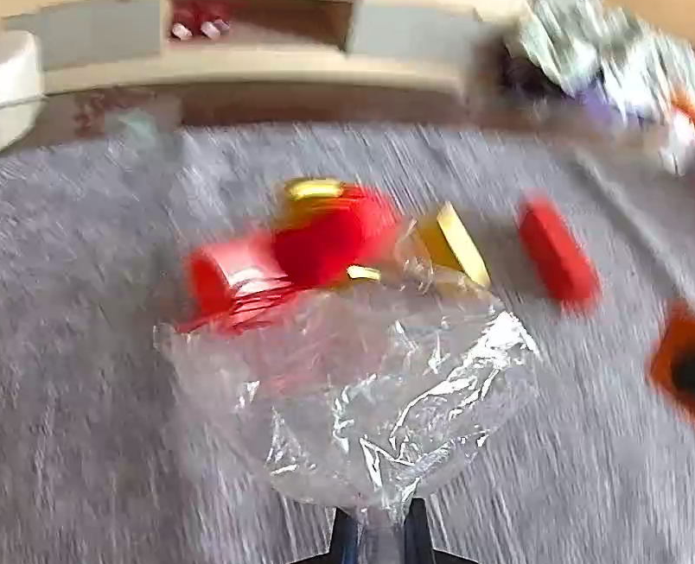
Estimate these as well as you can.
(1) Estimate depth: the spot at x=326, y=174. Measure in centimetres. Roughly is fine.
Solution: about 33 cm
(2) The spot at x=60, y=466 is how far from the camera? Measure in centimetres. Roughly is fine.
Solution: about 17 cm
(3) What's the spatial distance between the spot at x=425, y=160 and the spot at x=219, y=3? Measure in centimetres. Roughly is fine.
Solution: about 135 cm
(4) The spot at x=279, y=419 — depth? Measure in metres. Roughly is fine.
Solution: about 0.11 m
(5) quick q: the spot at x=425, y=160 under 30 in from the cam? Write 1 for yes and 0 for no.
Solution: 1
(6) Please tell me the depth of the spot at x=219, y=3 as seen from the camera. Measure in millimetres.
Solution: about 1395 mm
